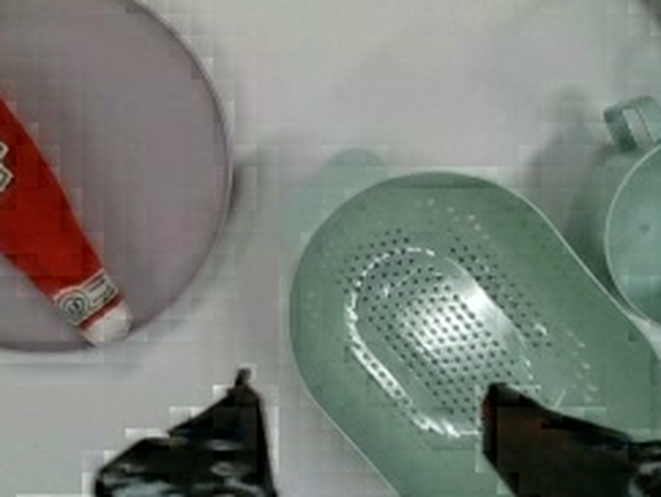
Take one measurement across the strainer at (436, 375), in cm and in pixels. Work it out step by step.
True size ≈ 17.2 cm
Endpoints: (358, 446), (572, 255)
Apparent size = √((572 - 358)² + (446 - 255)²) = 287 px
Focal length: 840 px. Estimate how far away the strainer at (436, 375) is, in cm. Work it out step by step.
Depth = focal length × true size / apparent size = 840 × 17.2 / 287 = 50.3 cm
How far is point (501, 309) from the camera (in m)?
0.538
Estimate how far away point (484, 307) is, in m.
0.541
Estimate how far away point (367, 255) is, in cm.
53.9
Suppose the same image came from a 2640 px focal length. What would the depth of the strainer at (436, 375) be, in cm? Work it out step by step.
Depth = focal length × true size / apparent size = 2640 × 17.2 / 287 = 158.2 cm
